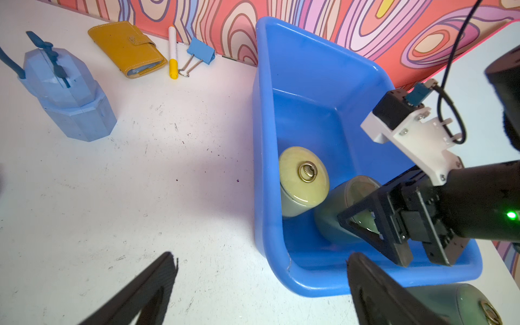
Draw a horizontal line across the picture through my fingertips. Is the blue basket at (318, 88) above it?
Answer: yes
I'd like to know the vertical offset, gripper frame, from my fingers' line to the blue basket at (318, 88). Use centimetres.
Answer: up by 3
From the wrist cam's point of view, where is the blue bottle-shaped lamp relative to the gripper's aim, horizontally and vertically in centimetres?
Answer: left by 20 / up by 8
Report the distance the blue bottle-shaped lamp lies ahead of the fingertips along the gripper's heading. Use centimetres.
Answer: 13
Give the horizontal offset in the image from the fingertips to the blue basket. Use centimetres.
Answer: right by 14
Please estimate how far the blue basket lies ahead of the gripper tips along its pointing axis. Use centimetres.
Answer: 40
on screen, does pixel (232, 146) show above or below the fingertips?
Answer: above
